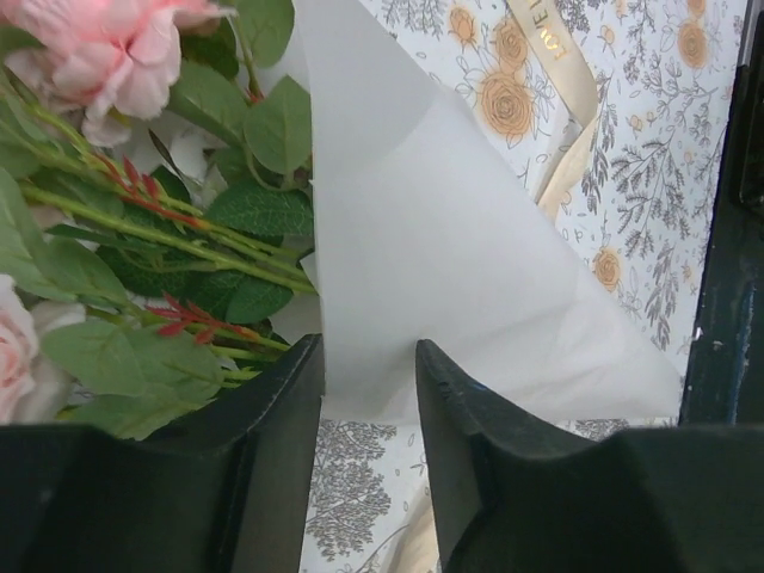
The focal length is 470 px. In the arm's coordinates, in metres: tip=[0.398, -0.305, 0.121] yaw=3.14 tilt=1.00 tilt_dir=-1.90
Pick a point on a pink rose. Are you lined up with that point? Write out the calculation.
Pink rose: at (110, 59)
Where the gripper would land if lowered vertically: (348, 344)
Error right in the picture: about -0.077 m
Error up in the picture: about 0.095 m
Picture right, in the arm's axes = (cos(yaw), sin(yaw)) = (cos(3.14), sin(3.14)) = (-1.000, 0.002)
Picture up, in the arm's axes = (-sin(yaw), cos(yaw)) = (-0.002, -1.000)
Move = error right * picture right + error up * picture up = -0.077 * (-1.000, 0.002) + 0.095 * (-0.002, -1.000) = (0.077, -0.095) m
Target = tip + move = (0.398, -0.305) + (0.077, -0.095) = (0.475, -0.400) m
Distance to move = sqrt(0.077^2 + (-0.095)^2) = 0.122 m
Lined up (within 0.02 m)? 0.122 >= 0.02, so no
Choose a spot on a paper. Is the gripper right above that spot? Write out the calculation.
Paper: at (436, 250)
Where the gripper would land if lowered vertically: (348, 344)
Error right in the picture: about 0.028 m
Error up in the picture: about 0.033 m
Picture right, in the arm's axes = (cos(yaw), sin(yaw)) = (cos(3.14), sin(3.14)) = (-1.000, 0.002)
Picture up, in the arm's axes = (-sin(yaw), cos(yaw)) = (-0.002, -1.000)
Move = error right * picture right + error up * picture up = 0.028 * (-1.000, 0.002) + 0.033 * (-0.002, -1.000) = (-0.028, -0.033) m
Target = tip + move = (0.398, -0.305) + (-0.028, -0.033) = (0.370, -0.338) m
Distance to move = sqrt((-0.028)^2 + (-0.033)^2) = 0.043 m
Lined up (within 0.02 m)? 0.043 >= 0.02, so no
